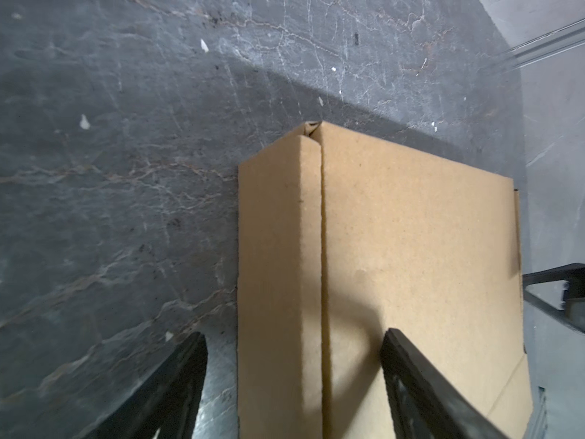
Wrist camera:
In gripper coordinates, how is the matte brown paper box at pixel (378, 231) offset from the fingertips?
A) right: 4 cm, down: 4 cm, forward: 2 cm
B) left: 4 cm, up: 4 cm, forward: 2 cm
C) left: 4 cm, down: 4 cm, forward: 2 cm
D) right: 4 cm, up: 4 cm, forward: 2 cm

D

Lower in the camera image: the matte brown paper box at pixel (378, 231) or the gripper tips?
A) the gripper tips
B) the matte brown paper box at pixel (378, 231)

A

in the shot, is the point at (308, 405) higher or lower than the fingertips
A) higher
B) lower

B

